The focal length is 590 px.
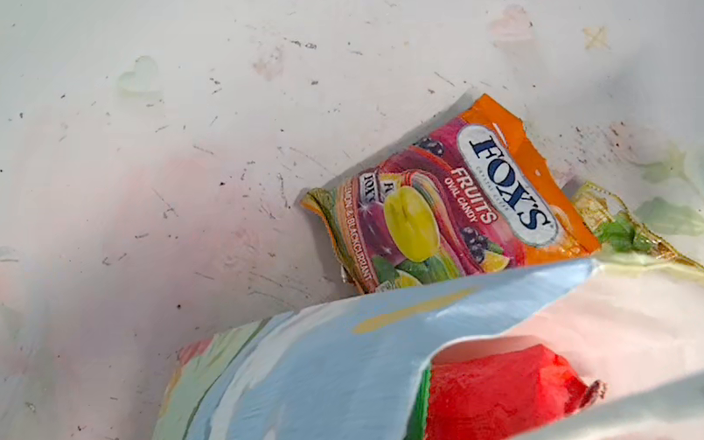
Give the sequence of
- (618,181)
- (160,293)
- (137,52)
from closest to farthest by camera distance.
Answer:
(160,293)
(618,181)
(137,52)

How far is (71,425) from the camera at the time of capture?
1.175ft

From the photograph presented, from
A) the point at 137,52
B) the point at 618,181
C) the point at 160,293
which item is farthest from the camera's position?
the point at 137,52

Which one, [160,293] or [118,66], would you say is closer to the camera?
[160,293]

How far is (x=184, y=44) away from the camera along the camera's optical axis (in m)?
0.493

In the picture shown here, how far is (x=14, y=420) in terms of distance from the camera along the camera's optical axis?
0.358 metres

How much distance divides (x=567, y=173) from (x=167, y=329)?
306 millimetres

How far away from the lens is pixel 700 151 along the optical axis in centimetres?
47.4

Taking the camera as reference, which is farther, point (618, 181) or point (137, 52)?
point (137, 52)

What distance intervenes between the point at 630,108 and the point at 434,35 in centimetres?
15.9

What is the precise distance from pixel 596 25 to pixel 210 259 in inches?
13.76

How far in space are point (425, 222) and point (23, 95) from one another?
323 millimetres

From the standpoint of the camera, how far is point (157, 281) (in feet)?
1.328

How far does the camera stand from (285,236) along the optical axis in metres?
0.425

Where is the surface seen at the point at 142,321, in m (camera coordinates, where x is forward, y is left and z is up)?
(0.391, 0.145, -0.067)

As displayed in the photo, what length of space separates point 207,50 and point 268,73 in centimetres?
5.2

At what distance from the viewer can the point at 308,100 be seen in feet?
1.561

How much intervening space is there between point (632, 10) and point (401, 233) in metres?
0.285

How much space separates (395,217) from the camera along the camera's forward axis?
390 millimetres

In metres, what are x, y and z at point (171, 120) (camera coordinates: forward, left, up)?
(0.463, 0.139, 0.066)

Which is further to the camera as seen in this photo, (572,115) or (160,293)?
(572,115)

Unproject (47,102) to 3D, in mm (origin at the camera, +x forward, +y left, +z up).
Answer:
(464, 235, 80)

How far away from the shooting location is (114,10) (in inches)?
19.86
